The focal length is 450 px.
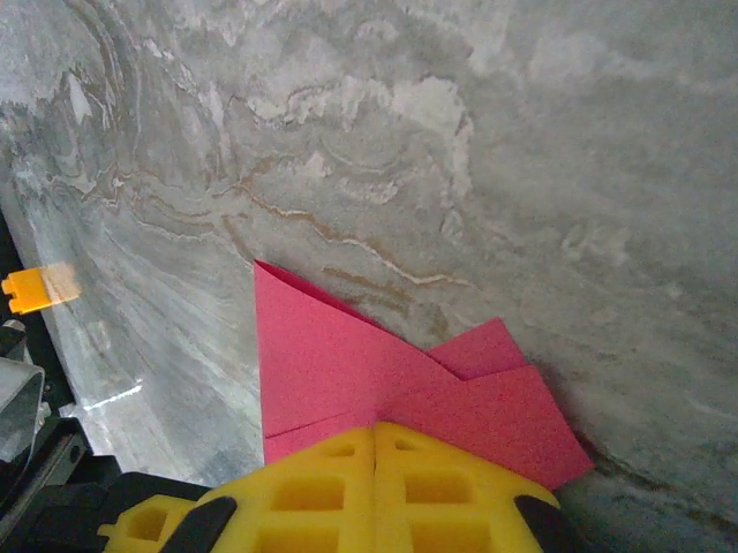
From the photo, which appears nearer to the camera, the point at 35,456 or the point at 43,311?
the point at 35,456

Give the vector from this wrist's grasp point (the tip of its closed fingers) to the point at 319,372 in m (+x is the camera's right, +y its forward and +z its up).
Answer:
(-0.012, 0.008, 0.014)

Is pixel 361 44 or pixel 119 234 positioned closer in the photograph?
pixel 361 44

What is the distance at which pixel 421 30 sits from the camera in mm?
61

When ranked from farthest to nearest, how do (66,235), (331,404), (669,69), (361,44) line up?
1. (66,235)
2. (331,404)
3. (361,44)
4. (669,69)

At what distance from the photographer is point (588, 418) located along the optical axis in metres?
0.060

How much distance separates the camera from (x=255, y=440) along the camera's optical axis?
144mm

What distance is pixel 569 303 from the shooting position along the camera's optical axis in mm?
58

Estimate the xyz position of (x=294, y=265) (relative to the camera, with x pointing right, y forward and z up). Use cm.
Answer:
(-1.7, 9.9, 0.3)

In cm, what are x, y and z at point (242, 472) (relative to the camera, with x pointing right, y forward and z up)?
(-4.6, 16.1, -7.1)

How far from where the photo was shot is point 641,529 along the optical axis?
0.195ft

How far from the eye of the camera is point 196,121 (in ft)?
0.364

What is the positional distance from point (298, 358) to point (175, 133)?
70mm

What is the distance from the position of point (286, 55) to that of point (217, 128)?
32 millimetres

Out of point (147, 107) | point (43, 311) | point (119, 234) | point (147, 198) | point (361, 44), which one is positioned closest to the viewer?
point (361, 44)

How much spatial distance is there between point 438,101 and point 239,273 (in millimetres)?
75

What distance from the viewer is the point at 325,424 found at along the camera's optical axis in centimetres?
10.6

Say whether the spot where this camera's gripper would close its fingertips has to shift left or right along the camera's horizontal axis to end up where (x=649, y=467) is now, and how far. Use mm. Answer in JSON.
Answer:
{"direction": "right", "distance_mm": 34}

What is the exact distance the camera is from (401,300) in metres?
0.079

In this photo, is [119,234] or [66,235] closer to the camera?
[119,234]

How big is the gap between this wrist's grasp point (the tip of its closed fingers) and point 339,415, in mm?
12

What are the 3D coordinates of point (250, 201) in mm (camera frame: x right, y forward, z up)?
(-28, 104, 18)

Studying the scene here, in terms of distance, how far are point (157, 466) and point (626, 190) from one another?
0.282m

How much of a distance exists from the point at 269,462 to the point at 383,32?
0.119 m

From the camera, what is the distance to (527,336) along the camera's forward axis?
0.064m

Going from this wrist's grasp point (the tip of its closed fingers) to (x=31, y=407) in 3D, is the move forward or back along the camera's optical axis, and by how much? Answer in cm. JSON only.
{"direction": "forward", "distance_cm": 2.2}
